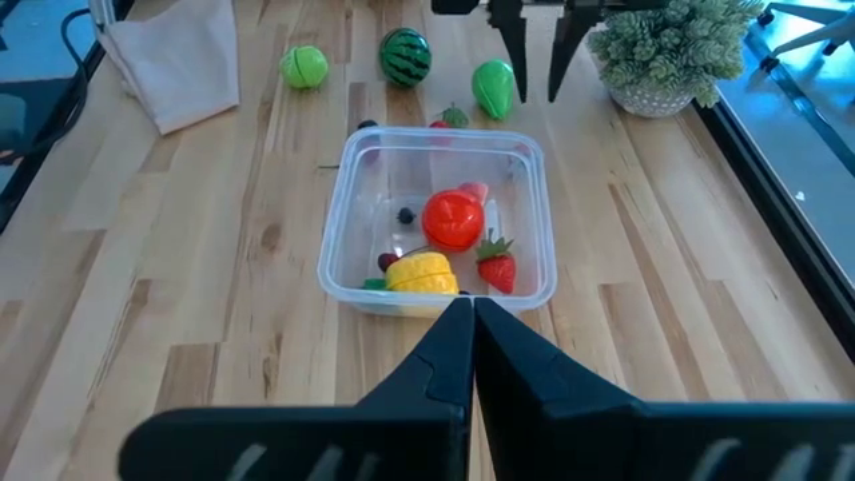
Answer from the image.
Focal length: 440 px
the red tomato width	53 millimeters.
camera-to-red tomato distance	367 millimeters.
